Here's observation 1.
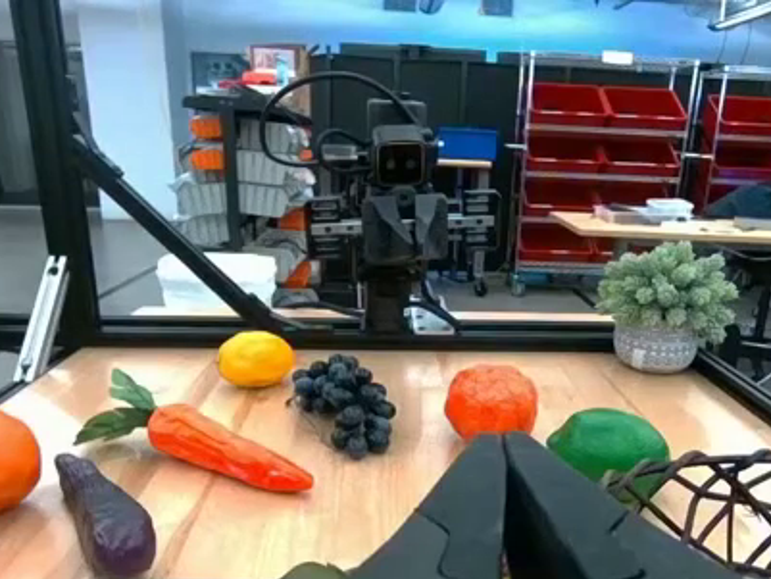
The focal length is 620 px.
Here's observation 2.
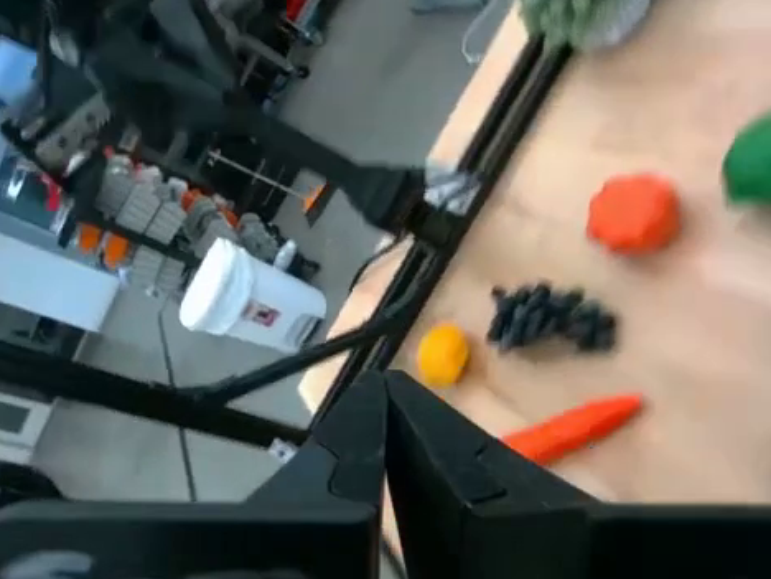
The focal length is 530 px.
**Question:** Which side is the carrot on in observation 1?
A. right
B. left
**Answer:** B

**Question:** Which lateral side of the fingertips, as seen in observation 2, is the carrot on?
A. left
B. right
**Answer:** B

